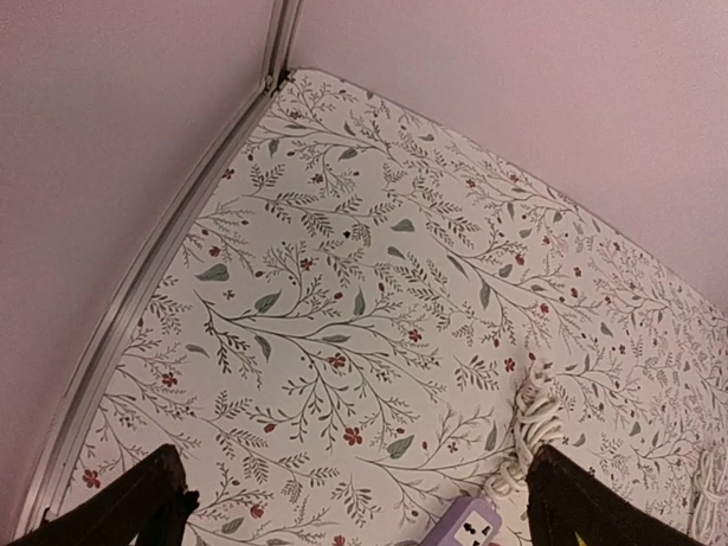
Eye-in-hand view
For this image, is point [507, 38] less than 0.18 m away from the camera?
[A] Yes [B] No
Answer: B
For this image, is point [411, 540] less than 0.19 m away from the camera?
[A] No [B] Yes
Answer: A
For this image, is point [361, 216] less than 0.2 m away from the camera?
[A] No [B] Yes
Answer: A
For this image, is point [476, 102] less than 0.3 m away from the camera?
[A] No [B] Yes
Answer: A
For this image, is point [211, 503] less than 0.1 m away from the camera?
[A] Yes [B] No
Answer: B
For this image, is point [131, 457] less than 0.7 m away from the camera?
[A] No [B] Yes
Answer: B
